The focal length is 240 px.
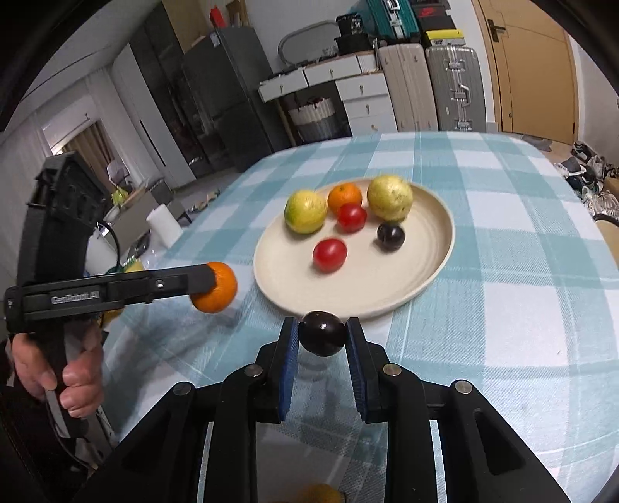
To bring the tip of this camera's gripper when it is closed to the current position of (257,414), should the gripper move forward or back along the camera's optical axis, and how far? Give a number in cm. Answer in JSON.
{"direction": "back", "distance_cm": 6.4}

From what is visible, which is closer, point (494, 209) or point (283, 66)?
point (494, 209)

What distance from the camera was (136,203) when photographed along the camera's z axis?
3.063 feet

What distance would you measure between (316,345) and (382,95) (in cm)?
169.8

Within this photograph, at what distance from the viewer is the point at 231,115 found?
1674 millimetres

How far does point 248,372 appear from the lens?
0.077m

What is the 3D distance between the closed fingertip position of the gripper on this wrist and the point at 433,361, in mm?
80

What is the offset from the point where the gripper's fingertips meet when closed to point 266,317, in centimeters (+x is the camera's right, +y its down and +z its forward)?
(-5.1, 0.9, 8.3)

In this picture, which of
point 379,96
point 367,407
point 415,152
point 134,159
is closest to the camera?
point 367,407

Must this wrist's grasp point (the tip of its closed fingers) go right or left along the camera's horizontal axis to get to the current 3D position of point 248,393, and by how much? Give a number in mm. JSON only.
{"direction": "left", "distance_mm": 24}

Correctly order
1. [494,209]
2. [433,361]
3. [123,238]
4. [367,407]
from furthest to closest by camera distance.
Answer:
[123,238] > [494,209] > [433,361] > [367,407]

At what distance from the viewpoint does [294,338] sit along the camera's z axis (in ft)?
0.356

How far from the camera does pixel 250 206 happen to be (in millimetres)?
398

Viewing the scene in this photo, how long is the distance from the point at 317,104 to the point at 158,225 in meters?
1.462

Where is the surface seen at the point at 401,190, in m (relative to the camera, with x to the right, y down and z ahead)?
(0.079, -0.075, 0.213)

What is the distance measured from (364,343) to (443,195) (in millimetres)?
240

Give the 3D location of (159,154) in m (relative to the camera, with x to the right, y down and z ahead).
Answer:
(-2.172, -1.527, 2.391)

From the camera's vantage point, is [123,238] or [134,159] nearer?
[123,238]

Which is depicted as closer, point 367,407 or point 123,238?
point 367,407

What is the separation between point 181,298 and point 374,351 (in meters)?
0.280

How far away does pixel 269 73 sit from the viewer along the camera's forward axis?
1621mm

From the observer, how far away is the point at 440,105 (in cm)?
112.9

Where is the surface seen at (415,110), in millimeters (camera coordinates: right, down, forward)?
(631, -1051, 1232)

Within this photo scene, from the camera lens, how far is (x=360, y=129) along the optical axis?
151.7 cm

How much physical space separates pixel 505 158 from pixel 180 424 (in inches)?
18.96

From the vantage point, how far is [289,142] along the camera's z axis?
1.956 meters

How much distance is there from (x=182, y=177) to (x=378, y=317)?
11.036ft
